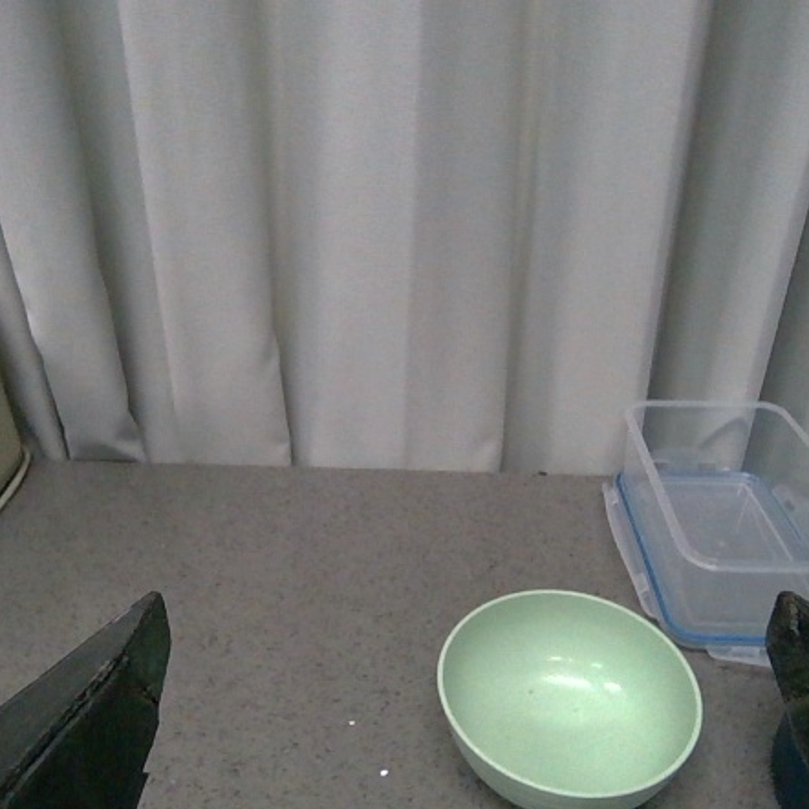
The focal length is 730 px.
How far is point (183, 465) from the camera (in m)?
0.678
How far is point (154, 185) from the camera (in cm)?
54.4
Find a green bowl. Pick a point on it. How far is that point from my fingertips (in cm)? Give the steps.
Where the fingertips would meet: at (451, 611), depth: about 10.0 cm
Green bowl: at (568, 701), depth: about 42.9 cm
Ahead = object depth - fingertip depth = 42.9 - 10.0 = 32.9 cm
Right of the fingertips: about 9.5 cm
Down from the fingertips: about 12.8 cm
Distance = sqrt(ahead^2 + right^2 + down^2) = sqrt(32.9^2 + 9.5^2 + 12.8^2) = 36.6 cm
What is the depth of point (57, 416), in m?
0.676
